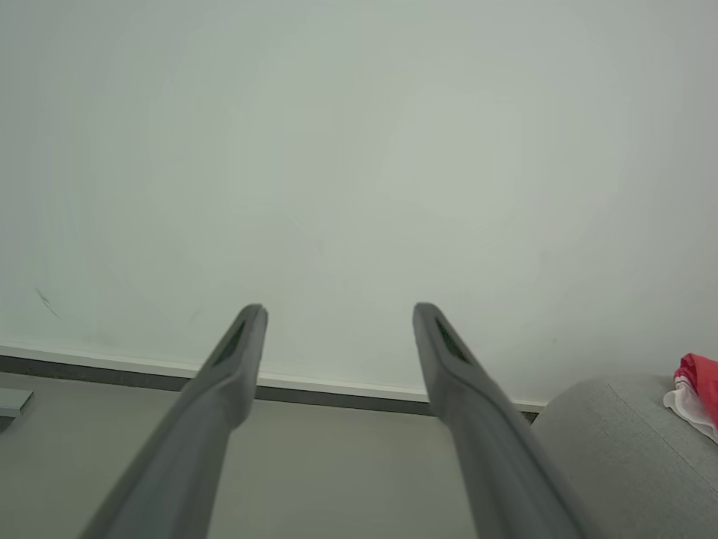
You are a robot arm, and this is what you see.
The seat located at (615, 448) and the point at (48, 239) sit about 90.4 cm from each other.
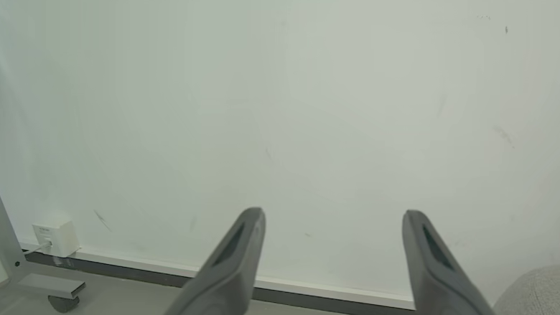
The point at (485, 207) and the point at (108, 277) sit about 97.0 cm from each other.
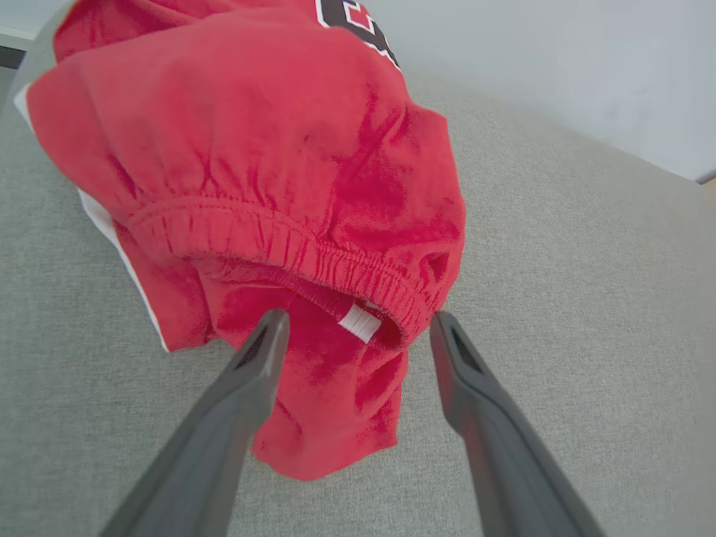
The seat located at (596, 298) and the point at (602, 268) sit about 3.2 cm from each other.
